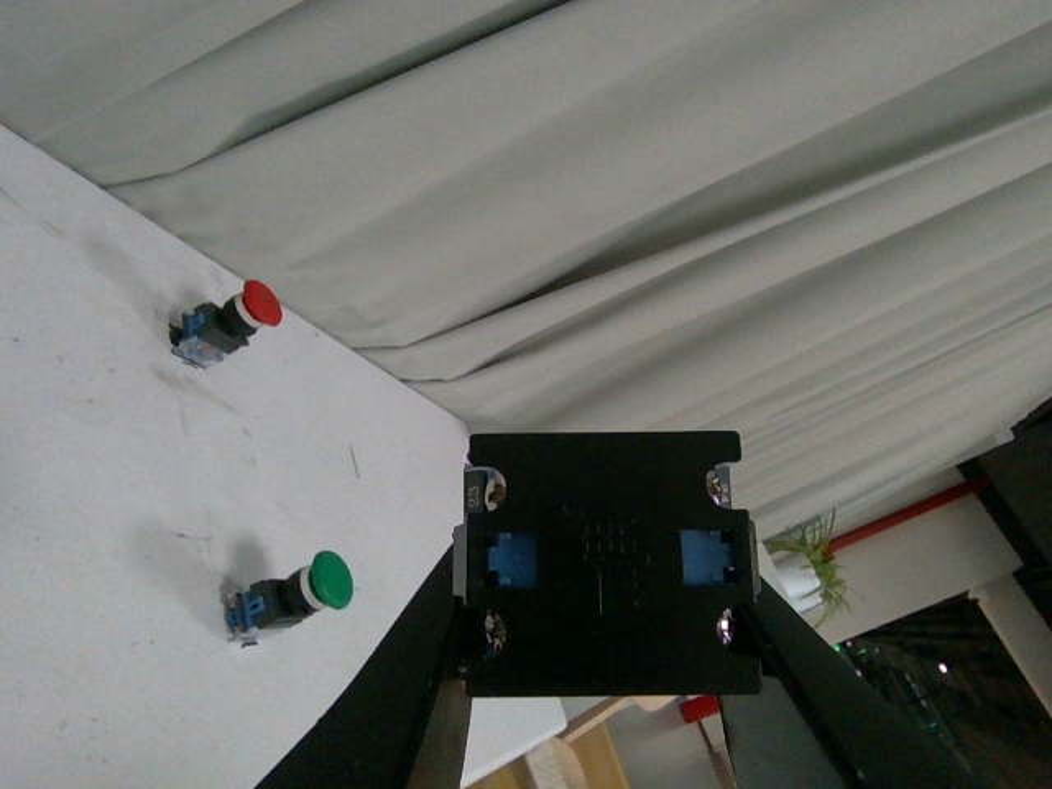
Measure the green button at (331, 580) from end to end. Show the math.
Physical size: about 3.7 cm
Endpoints: (318, 553), (344, 606)
Size in the image = sqrt((344 - 318)^2 + (606 - 553)^2) = 59 px
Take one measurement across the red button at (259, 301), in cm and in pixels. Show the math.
Physical size: about 3.4 cm
Endpoints: (246, 287), (279, 321)
Size in the image = sqrt((279 - 246)^2 + (321 - 287)^2) = 47 px
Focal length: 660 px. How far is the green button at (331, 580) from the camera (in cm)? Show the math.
Depth = focal length * physical size / size in the image = 660 * 3.7 / 59 = 41.4 cm
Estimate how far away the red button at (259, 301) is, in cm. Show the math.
Depth = focal length * physical size / size in the image = 660 * 3.4 / 47 = 47.7 cm
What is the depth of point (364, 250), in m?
0.608
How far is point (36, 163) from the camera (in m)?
0.434
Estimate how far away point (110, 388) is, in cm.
40.9
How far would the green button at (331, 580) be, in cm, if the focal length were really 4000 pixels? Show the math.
Depth = focal length * physical size / size in the image = 4000 * 3.7 / 59 = 250.8 cm
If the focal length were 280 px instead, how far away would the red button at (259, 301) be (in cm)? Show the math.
Depth = focal length * physical size / size in the image = 280 * 3.4 / 47 = 20.3 cm
